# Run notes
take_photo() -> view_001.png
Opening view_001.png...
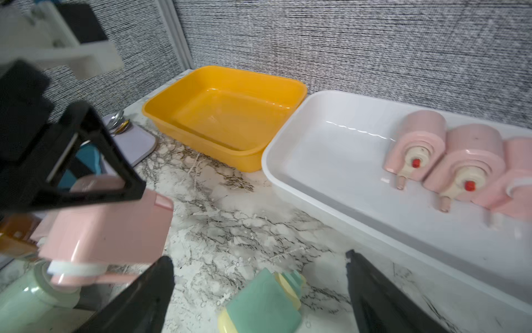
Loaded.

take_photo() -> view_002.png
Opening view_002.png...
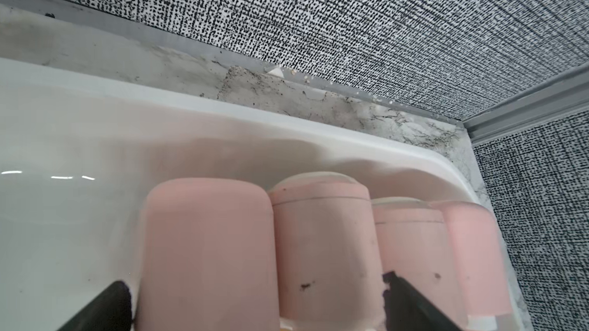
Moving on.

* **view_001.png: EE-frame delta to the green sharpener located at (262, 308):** Right: 2 mm / down: 96 mm / forward: 32 mm
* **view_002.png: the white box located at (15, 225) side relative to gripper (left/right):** Left
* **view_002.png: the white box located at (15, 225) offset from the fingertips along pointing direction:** 37 mm
